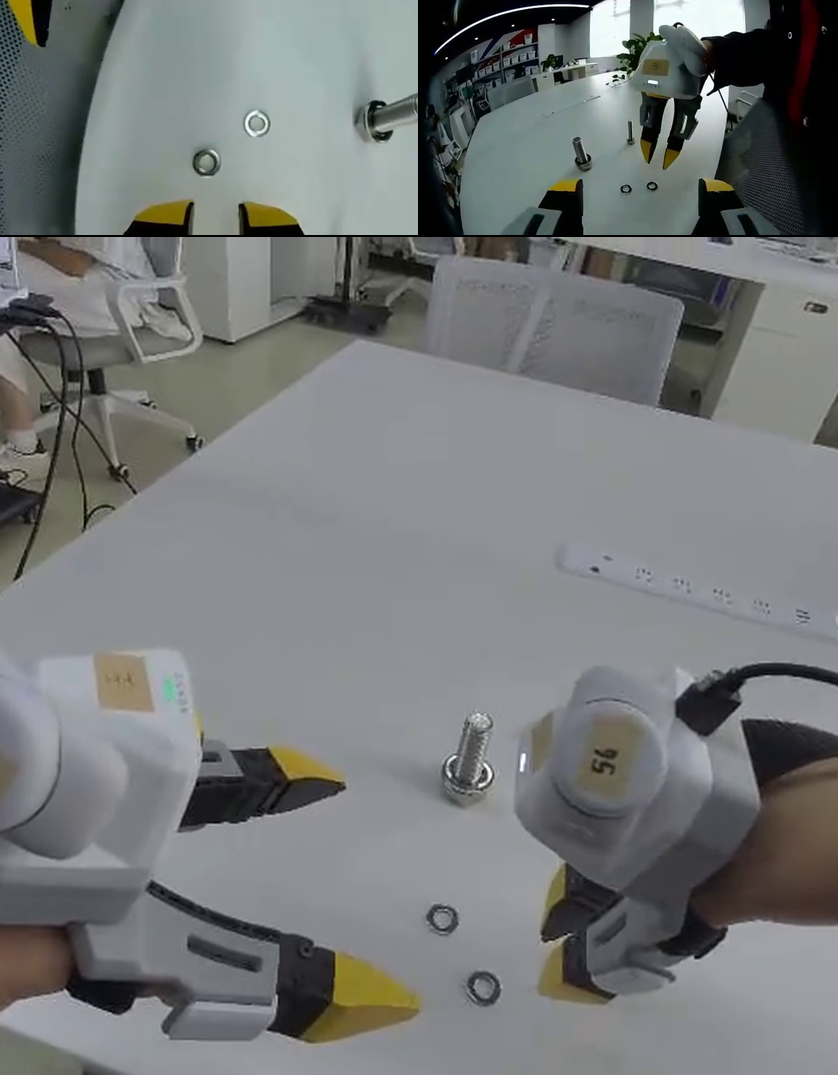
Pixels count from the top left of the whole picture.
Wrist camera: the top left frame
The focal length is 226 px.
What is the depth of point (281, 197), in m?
0.145
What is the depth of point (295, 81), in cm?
16.6
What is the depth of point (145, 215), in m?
0.085
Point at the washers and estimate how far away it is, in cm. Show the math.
Pixel: (208, 162)
Opposite edges: (193, 162), (220, 162)
Span in pixels = 220 − 193 = 27 px
Physical span ≈ 1.8 cm
Distance = focal length × physical span / span in pixels = 226 × 1.8 / 27 = 15.1 cm
